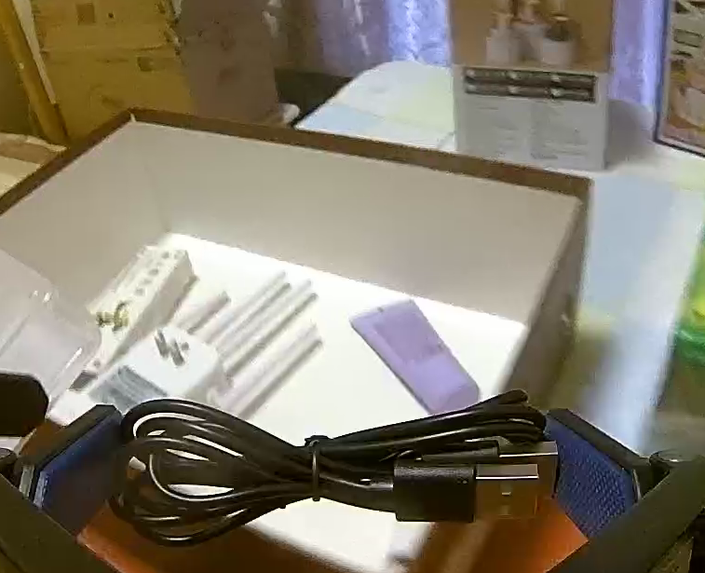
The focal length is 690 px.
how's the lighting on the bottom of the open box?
very bright, nearly washed out
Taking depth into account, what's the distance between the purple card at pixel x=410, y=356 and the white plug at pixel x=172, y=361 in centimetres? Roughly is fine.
14 cm.
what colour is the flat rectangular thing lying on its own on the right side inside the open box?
light purple
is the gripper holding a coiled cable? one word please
yes
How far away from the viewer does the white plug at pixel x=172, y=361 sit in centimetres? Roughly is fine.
40 cm.
